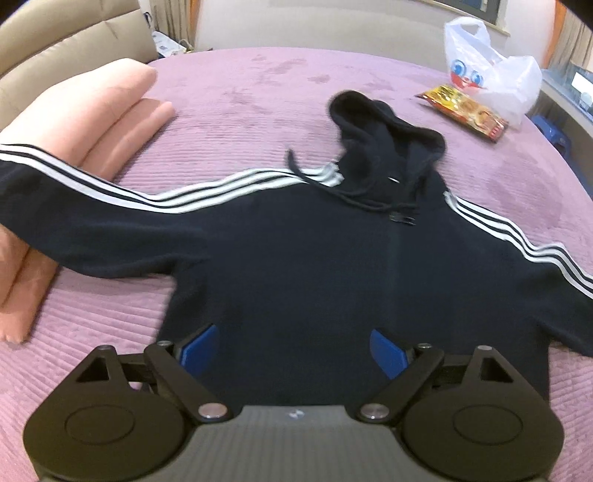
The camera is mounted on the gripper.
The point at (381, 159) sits 38.0 cm from the camera.
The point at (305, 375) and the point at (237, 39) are 206.1 cm apart.
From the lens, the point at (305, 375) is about 24.7 cm away.
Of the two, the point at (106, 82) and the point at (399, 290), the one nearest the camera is the point at (399, 290).
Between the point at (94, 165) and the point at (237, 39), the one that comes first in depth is the point at (94, 165).
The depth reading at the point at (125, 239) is 31.6 cm.
